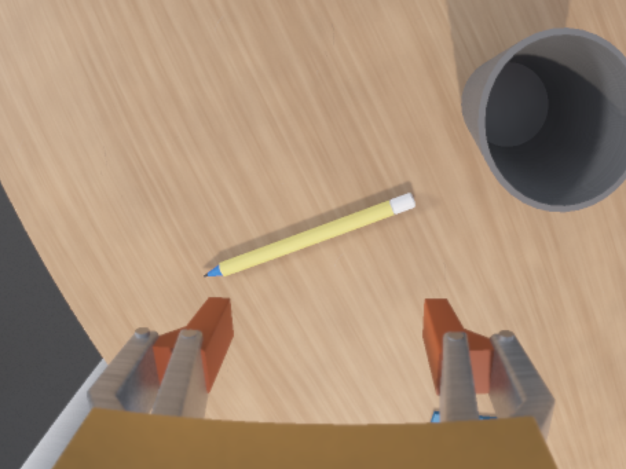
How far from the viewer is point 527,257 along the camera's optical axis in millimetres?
337

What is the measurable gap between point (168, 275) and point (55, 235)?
90 millimetres

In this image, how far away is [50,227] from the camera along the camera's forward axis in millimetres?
356

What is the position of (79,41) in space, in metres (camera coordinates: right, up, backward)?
(-0.156, 0.122, -0.315)

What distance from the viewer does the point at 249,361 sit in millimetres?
376

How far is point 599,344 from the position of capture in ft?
1.163

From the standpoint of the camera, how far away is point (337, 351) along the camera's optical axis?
1.207 feet

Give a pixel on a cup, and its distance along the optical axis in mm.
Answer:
(557, 118), 290 mm

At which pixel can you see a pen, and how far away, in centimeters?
(314, 235), 33.3 centimeters

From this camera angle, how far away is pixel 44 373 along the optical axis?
1.241 m

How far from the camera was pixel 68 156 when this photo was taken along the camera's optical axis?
13.34 inches

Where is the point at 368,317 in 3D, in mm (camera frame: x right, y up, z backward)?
(37, -56, -358)

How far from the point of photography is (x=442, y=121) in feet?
1.032
